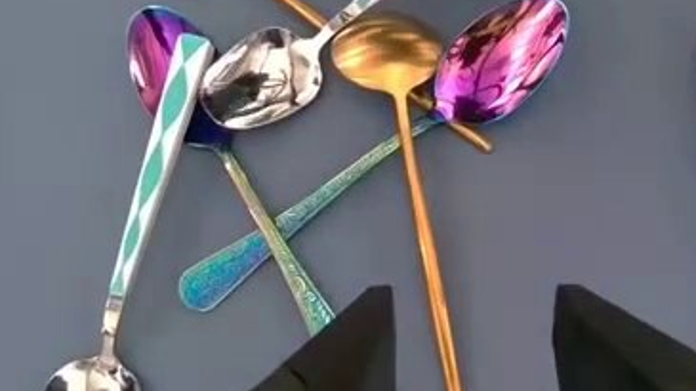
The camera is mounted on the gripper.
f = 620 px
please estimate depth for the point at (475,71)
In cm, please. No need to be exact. 26 cm from the camera.
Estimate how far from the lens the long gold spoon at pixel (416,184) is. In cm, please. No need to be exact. Somewhere near 27 cm.
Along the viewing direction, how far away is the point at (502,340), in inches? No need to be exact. I'd say 10 in.
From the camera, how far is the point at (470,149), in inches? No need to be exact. Around 11 in.
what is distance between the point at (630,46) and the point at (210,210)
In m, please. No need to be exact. I get 0.21 m.
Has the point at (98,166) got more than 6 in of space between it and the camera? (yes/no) Yes.
